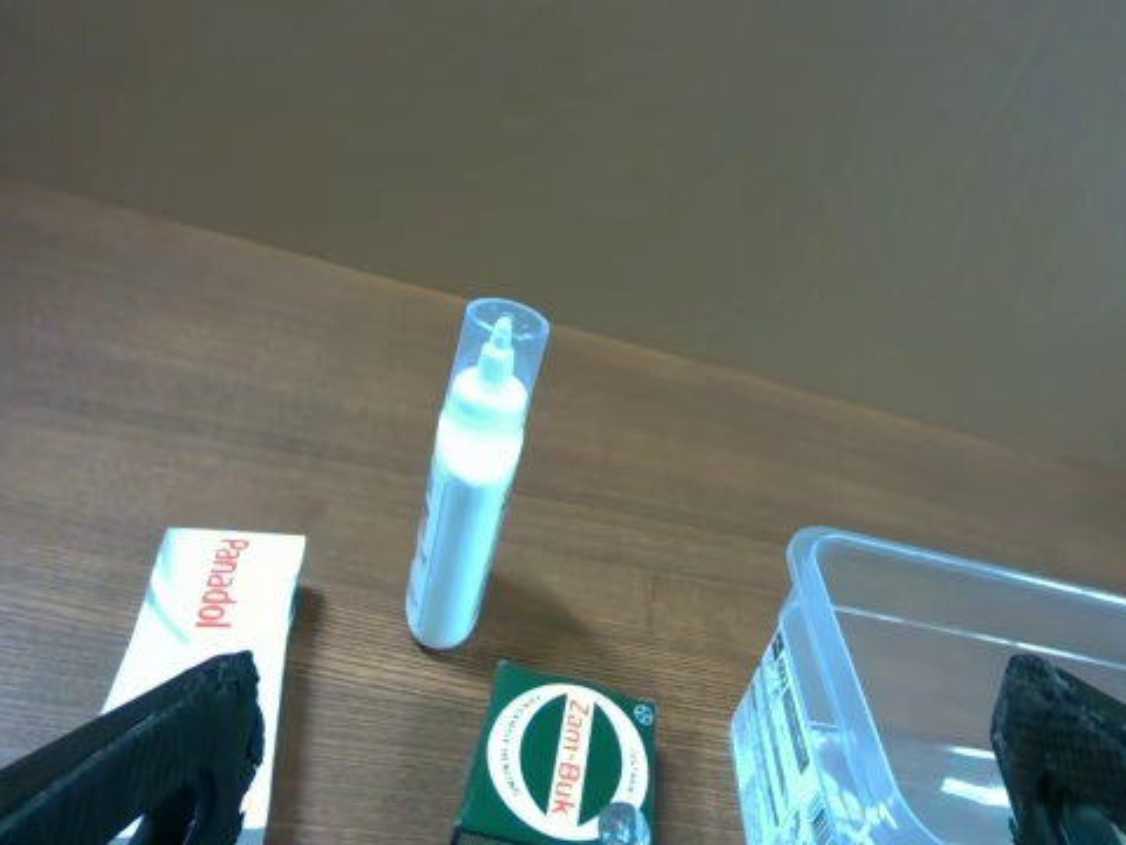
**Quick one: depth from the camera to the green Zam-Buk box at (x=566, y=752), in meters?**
Approximately 0.254m.

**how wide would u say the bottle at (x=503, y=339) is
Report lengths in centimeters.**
Approximately 2.8cm.

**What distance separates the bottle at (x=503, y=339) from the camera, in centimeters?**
Approximately 25.6cm.

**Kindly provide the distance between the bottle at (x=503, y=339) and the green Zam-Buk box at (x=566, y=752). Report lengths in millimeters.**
Approximately 140mm.

